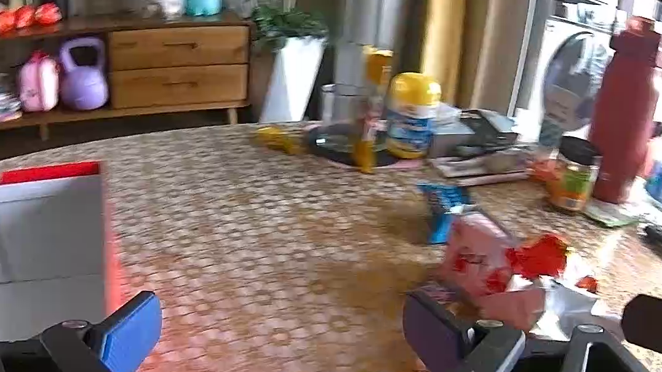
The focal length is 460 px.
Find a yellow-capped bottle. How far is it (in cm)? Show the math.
Location: (412, 104)
Opposite edges: (405, 158), (418, 73)
Size in the image = sqrt((418 - 405)**2 + (158 - 73)**2) = 86 px
Real size ~ 11.3 cm
Depth = focal length * real size / size in the image = 460 * 11.3 / 86 = 60.4 cm
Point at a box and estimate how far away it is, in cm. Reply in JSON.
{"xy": [19, 254], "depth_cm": 33.2}
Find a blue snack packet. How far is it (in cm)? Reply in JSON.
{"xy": [436, 196], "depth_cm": 46.3}
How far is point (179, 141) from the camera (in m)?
0.619
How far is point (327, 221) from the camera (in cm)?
47.1
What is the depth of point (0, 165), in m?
0.530
